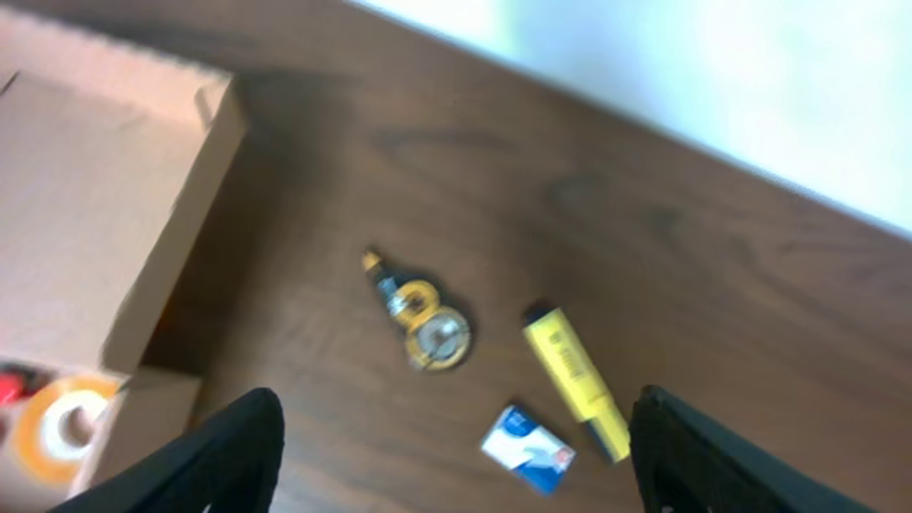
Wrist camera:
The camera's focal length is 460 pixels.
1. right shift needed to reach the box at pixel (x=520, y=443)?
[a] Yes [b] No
a
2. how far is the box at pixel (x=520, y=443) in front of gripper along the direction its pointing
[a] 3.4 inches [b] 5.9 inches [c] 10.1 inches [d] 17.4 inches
b
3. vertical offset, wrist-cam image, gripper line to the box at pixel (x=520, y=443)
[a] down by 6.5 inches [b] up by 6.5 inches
a
